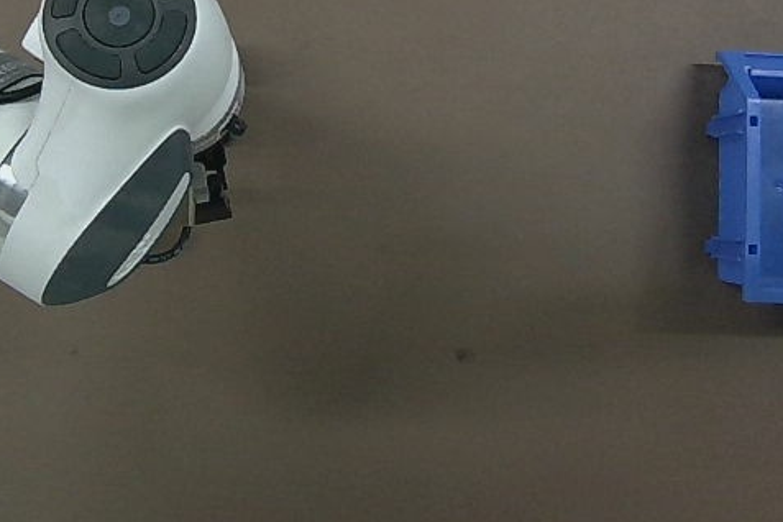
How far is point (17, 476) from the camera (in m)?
0.825
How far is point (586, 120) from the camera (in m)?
0.849
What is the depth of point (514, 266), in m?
0.843
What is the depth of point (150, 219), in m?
0.537
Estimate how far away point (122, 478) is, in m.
0.828
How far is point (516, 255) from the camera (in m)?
0.844
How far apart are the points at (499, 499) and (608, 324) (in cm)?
15.3
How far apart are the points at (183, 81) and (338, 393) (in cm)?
40.6
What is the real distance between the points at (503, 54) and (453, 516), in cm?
34.4
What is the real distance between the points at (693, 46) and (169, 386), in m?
0.472
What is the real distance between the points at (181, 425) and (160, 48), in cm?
42.8
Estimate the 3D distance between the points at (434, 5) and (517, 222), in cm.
17.5
